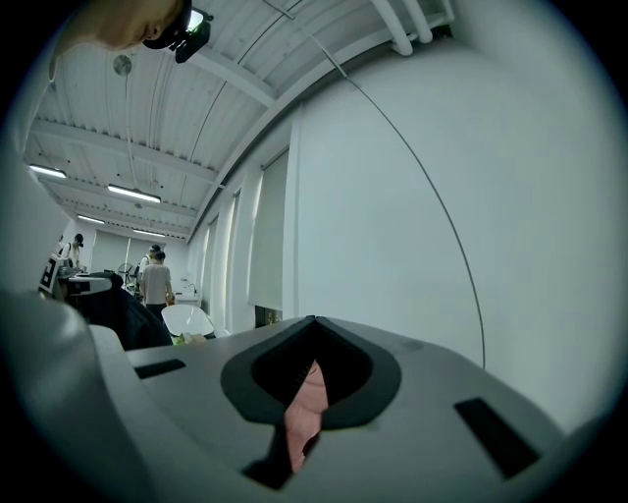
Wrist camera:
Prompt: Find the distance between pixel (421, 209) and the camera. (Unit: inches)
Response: approximately 16.7 inches

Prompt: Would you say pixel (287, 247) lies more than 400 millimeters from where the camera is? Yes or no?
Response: yes

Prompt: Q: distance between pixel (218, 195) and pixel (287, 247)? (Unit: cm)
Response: approximately 278.5 centimeters

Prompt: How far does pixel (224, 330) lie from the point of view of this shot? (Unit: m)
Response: approximately 1.837 meters

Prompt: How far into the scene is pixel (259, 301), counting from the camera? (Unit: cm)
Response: approximately 135.0 centimeters

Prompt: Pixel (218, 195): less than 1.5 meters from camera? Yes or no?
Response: no

